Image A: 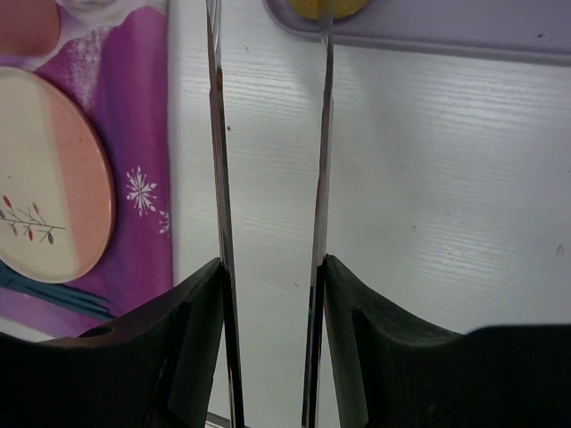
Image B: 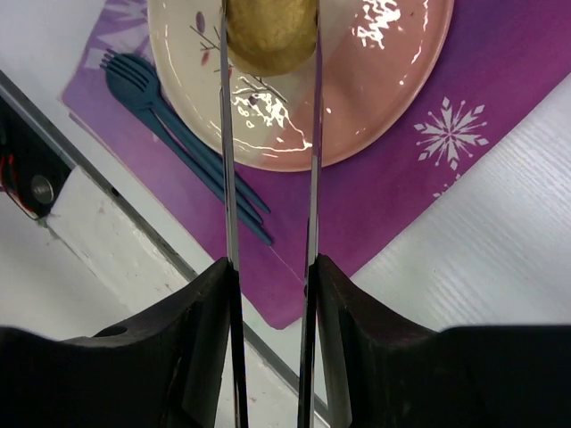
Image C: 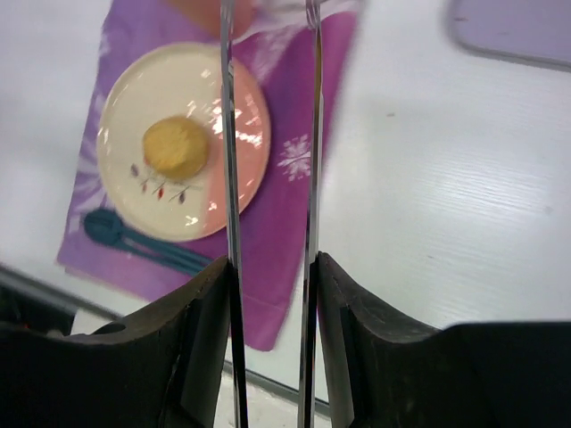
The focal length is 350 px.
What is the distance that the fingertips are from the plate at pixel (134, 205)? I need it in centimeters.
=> 29.2 centimeters.
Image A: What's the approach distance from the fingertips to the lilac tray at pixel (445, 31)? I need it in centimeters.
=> 13.9 centimeters.
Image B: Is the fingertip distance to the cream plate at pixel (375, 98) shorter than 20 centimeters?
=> Yes.
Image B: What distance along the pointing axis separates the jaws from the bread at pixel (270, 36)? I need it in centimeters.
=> 12.8 centimeters.
